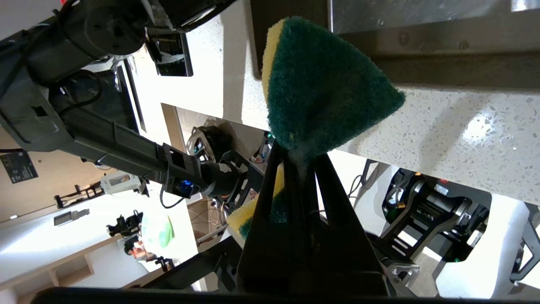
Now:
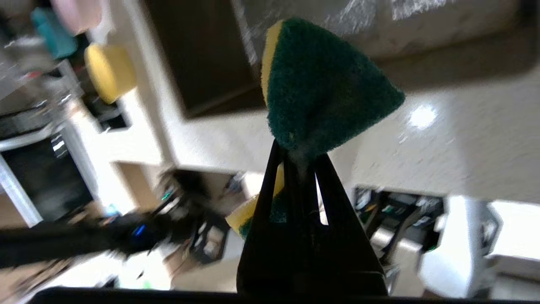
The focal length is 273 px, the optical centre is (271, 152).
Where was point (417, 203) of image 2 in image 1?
[456, 212]
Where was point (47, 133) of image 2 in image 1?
[109, 66]
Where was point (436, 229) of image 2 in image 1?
[465, 242]
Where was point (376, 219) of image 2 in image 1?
[406, 218]
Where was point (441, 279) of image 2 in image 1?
[457, 292]
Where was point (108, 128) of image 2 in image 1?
[164, 72]
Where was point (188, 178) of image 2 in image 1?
[220, 138]
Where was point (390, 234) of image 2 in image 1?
[417, 236]
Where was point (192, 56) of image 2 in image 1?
[274, 14]
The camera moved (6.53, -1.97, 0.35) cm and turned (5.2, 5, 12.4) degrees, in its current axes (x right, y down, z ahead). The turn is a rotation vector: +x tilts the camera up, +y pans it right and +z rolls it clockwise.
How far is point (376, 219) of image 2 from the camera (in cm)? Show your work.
Match in image 1: (406, 218)
Lens distortion: small
With the camera's turn undone = (406, 218) rotated by (-5.2, -5, -12.4) degrees = (393, 214)
Parallax in x = 393 − 376 = 17 px
Pixels from centre = 393 − 271 = 122 px
Depth = (focal length × move right − pixels from centre × move ahead) / parallax = (273 × 6.53 − 122 × 0.35) / 17 = (1782.69 − 42.7) / 17 = 1739.99 / 17 = 102.4 cm
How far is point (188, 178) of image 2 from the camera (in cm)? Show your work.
Match in image 1: (220, 138)
Lens distortion: small
With the camera's turn undone = (220, 138) rotated by (-5.2, -5, -12.4) degrees = (196, 177)
Parallax in x = 196 − 188 = 8 px, too small to triangulate
Depth by eye ≈ 256.4 cm
